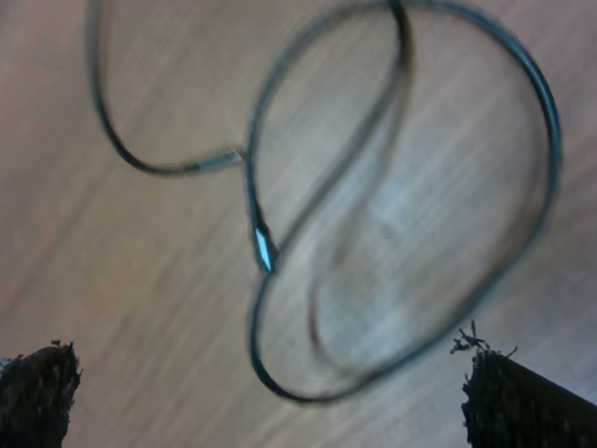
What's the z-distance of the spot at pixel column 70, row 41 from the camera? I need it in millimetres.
288 mm
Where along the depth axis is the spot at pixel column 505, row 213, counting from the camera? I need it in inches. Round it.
8 in
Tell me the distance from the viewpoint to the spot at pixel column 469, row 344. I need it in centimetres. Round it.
21 cm
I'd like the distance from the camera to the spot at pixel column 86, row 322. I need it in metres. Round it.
0.29 m
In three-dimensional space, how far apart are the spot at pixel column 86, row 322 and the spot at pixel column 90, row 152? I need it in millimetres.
127 mm
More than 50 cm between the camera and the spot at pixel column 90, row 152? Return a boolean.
False
